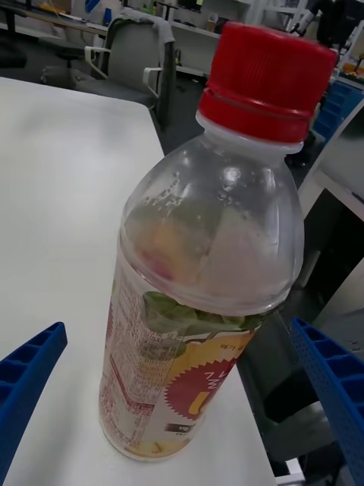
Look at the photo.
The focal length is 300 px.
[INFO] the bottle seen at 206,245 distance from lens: 8.5 cm
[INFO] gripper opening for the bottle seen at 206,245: 6.2 cm
